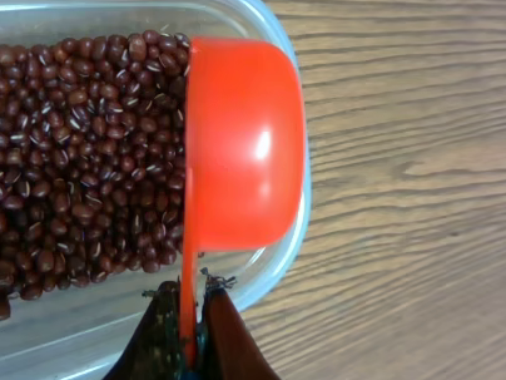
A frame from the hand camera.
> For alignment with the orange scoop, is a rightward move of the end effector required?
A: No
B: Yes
B
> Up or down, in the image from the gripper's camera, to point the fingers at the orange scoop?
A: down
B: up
B
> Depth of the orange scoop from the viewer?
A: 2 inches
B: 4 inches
B
